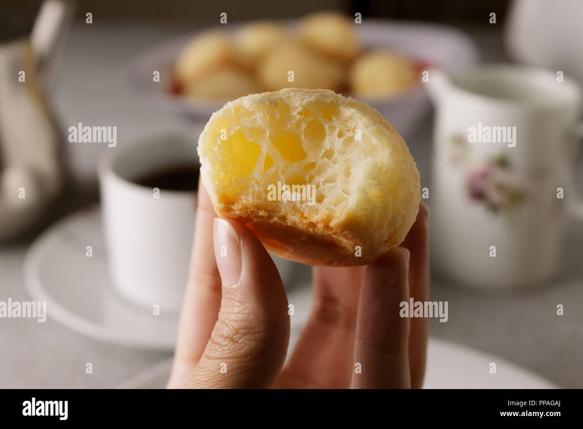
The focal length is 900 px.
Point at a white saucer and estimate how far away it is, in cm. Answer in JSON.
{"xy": [437, 371], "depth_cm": 29.9}
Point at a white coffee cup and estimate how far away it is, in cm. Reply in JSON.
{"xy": [147, 222], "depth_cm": 34.0}
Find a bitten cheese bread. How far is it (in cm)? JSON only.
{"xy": [312, 176], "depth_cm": 22.3}
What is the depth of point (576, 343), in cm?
34.0
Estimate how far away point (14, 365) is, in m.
0.332
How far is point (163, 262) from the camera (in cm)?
34.6
